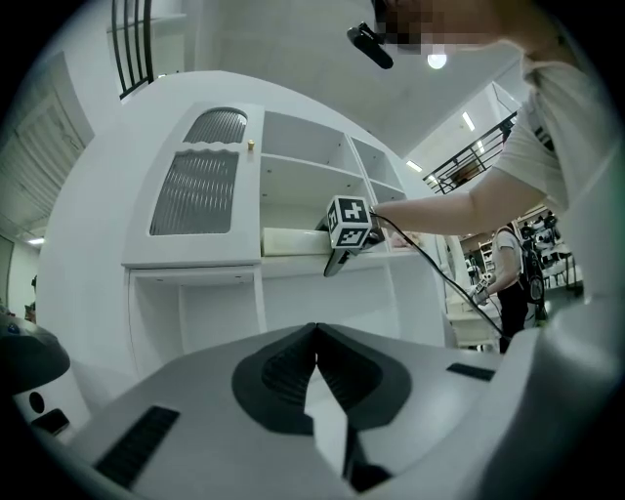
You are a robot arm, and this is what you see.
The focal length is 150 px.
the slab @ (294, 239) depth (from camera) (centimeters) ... 32.1
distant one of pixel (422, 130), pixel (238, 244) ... pixel (422, 130)
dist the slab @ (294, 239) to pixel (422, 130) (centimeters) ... 607.0
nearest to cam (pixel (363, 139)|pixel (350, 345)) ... pixel (350, 345)
